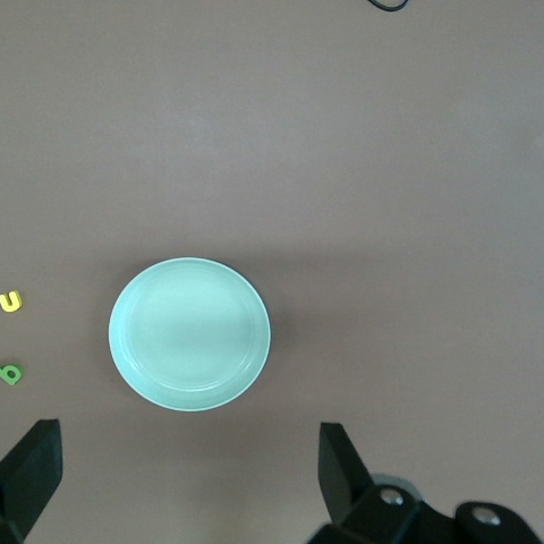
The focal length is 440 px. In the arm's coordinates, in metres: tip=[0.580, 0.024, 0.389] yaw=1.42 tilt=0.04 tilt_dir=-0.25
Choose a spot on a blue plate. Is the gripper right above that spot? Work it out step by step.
Blue plate: pixel (189, 333)
Going straight down, the gripper lands at: (213, 273)
Gap right in the image ≈ -0.032 m
Gap up in the image ≈ -0.079 m
Image right, in the arm's axes = (cos(yaw), sin(yaw)) = (cos(1.42), sin(1.42)) = (0.150, 0.989)
Image up, in the arm's axes = (-sin(yaw), cos(yaw)) = (-0.989, 0.150)
Move = gap right × image right + gap up × image up = -0.032 × (0.150, 0.989) + (-0.079) × (-0.989, 0.150) = (0.073, -0.043) m
New position = tip + move = (0.580, 0.024) + (0.073, -0.043) = (0.653, -0.019) m
Length of the move = √(0.073² + (-0.043)²) = 0.085 m
Lined up (within 0.02 m)? 0.085 ≥ 0.02, so no
